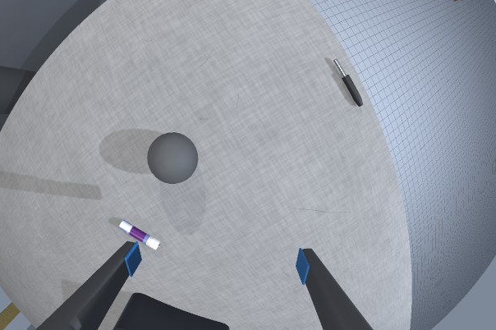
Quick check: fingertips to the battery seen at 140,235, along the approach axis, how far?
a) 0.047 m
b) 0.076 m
b)
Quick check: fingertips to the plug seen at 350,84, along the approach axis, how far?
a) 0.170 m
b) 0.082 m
b)
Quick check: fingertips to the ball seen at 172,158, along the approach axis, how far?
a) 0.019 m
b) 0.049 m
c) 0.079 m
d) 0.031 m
b)
